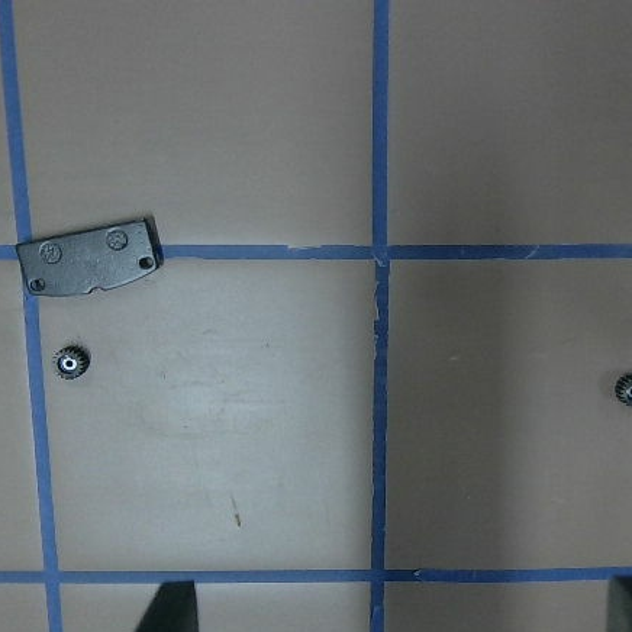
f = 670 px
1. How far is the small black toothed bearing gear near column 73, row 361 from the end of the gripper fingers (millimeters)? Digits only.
364
